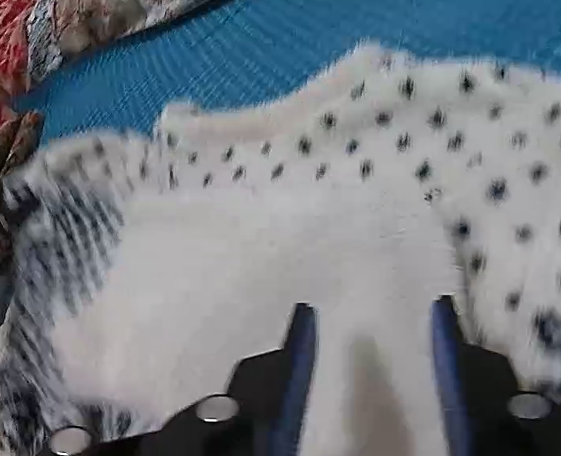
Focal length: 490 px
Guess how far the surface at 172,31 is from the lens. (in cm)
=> Roughly 46.3cm from the viewpoint.
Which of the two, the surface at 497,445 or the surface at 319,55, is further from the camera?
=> The surface at 319,55, by depth.
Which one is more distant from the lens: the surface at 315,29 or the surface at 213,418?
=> The surface at 315,29, it's more distant.
